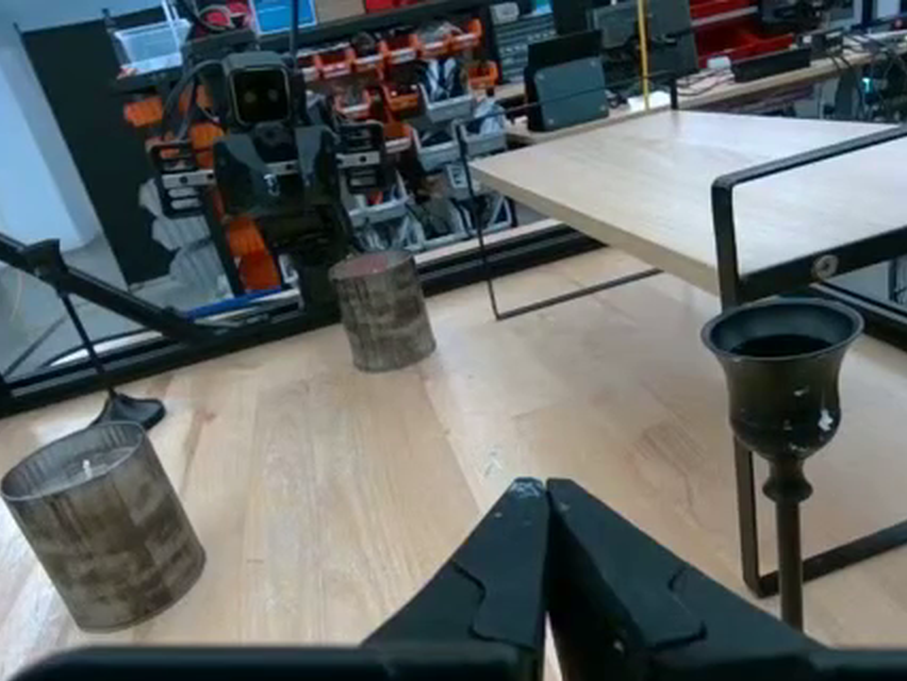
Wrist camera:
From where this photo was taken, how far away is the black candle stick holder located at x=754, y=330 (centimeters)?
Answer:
~14.8 centimeters
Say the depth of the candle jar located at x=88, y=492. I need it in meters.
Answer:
~0.338 meters
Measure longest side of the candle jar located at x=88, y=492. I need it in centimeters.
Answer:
~11.4 centimeters
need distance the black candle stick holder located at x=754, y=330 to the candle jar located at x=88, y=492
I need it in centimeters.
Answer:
~32.3 centimeters
